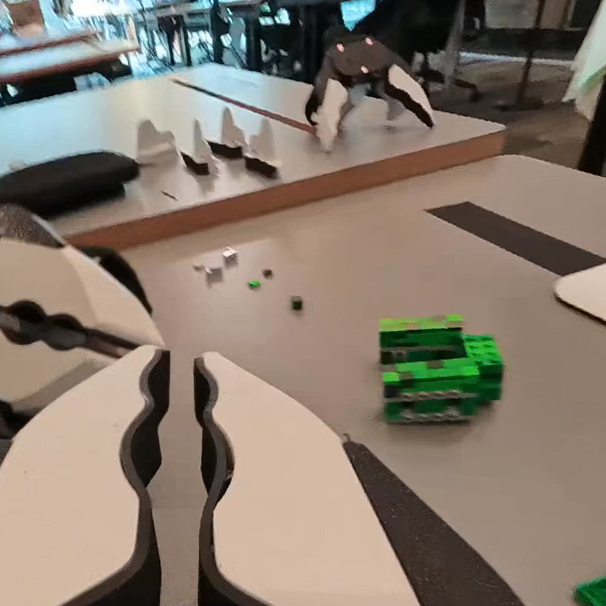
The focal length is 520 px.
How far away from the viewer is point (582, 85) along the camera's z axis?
0.425 m

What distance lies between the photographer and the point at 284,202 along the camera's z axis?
65.2cm

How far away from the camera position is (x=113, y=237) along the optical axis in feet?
1.865

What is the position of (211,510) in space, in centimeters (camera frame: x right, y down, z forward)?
(-1.5, 3.2, 7.5)

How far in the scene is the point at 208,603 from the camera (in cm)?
6.6

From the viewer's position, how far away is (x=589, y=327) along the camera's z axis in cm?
41.6

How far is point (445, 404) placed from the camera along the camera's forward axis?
12.58 inches

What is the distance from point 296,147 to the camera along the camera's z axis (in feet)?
2.549

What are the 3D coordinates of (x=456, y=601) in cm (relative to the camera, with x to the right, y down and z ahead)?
(1.9, 3.9, 6.9)

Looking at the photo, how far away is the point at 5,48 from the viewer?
3.352 metres

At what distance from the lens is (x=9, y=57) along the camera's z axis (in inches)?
122.28
